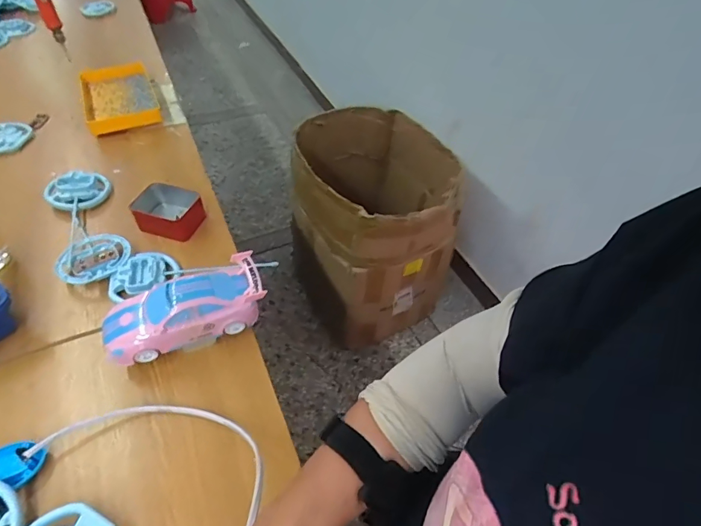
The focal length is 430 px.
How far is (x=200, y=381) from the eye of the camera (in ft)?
1.816

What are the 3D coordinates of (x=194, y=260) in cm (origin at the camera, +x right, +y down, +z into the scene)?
(-25.6, -0.4, 71.1)

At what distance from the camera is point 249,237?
4.743 feet

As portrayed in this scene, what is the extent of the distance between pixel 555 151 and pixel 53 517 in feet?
3.552

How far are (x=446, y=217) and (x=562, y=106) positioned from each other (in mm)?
329

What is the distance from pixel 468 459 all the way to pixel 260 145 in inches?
60.88

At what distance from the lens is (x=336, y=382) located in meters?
1.267

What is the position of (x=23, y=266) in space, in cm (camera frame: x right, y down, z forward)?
(-50.0, 0.5, 66.0)

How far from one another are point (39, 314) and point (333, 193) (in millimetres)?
582

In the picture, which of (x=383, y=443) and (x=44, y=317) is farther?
(x=44, y=317)

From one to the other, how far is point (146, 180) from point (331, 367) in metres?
0.778

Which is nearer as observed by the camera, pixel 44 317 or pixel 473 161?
pixel 44 317

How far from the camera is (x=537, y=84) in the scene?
2.503ft

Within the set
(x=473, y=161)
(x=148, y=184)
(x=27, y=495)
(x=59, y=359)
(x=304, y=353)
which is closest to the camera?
(x=27, y=495)

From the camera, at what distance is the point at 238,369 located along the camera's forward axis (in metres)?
0.558

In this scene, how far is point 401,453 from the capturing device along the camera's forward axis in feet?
1.039

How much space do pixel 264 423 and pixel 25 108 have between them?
35.44 inches

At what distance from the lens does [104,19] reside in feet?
3.819

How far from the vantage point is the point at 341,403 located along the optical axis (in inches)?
48.22

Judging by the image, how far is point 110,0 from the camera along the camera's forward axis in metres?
1.160

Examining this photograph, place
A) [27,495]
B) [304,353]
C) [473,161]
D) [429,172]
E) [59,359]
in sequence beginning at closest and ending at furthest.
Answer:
[27,495]
[59,359]
[473,161]
[429,172]
[304,353]

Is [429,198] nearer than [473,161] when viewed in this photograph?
No

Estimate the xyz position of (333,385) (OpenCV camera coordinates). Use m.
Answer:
(-0.051, 0.357, 1.262)
